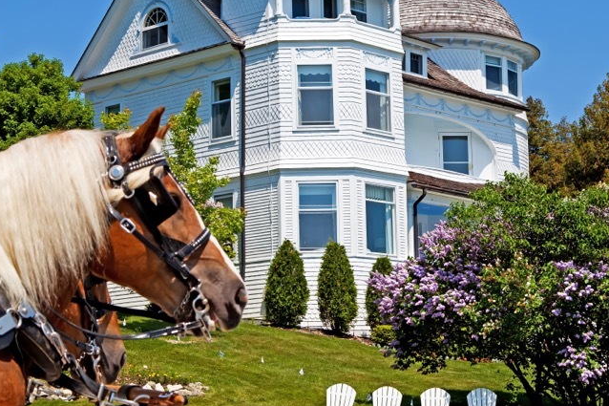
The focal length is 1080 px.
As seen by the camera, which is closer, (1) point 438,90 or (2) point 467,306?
(2) point 467,306

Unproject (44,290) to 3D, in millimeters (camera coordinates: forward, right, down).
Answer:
(4689, -1109, 374)

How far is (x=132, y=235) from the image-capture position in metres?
4.84

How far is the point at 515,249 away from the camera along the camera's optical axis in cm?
1796

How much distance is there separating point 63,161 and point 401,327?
14.6 metres

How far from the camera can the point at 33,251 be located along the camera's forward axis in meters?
4.59

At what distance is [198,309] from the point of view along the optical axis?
4.78 metres

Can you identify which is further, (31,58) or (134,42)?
(134,42)

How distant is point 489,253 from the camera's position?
18268 mm

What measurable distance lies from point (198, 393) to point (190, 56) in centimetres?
1552

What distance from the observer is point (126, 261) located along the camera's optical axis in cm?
490

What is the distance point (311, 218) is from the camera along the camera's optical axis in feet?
103

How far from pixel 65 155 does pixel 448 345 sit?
14.3 m

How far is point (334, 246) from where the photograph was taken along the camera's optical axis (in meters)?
30.3

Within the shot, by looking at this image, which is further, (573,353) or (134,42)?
(134,42)

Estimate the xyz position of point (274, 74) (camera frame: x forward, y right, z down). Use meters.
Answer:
(31.42, -0.87, -3.74)

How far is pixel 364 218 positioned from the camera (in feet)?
103

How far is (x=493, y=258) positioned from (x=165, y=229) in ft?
45.7

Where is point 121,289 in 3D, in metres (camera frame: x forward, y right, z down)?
(32.17, -5.37, 2.55)

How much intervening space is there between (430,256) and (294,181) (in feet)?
41.1

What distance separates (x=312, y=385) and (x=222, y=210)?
5263 mm

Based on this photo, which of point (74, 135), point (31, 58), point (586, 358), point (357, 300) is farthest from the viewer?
point (357, 300)

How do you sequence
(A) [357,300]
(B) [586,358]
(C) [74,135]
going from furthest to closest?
(A) [357,300] → (B) [586,358] → (C) [74,135]
